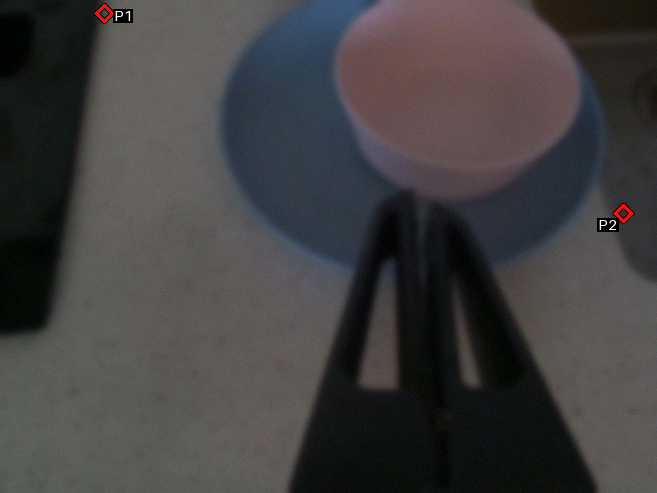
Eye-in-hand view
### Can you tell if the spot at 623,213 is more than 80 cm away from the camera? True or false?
false

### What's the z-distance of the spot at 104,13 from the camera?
38.2 cm

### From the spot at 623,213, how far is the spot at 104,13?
48.3 cm

